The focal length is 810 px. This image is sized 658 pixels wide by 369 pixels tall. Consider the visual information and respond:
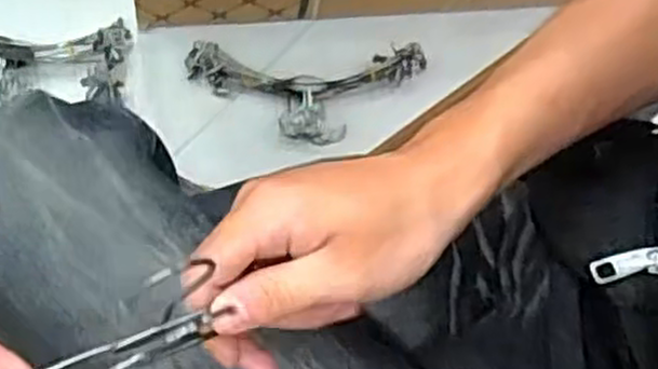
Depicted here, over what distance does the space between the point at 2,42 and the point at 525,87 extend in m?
0.78

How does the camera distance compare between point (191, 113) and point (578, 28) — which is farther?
point (191, 113)

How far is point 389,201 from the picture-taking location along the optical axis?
0.36 metres

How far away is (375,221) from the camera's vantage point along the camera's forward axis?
0.36 meters

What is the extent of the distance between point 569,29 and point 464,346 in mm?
182

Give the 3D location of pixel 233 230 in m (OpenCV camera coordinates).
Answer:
(-0.041, 0.020, 0.348)

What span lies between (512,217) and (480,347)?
0.260 ft

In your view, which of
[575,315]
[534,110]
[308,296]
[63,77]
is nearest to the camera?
[308,296]

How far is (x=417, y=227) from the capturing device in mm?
364

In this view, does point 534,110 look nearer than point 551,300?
Yes

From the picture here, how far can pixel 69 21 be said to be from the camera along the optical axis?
44.10 inches

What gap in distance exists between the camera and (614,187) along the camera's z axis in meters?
0.48

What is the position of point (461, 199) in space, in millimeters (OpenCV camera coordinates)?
(57, 6, 376)

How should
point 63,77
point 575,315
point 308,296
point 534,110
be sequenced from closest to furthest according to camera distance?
1. point 308,296
2. point 534,110
3. point 575,315
4. point 63,77

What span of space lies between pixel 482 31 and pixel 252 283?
85.1cm

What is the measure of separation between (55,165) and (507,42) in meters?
0.82

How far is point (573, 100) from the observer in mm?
404

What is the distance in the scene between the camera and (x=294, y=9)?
1.07 metres

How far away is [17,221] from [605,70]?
11.90 inches

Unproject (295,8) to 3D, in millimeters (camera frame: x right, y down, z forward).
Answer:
(-45, -230, 1064)

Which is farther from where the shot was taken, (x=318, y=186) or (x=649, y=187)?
(x=649, y=187)

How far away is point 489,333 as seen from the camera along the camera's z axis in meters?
0.48

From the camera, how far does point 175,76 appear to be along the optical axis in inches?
41.54
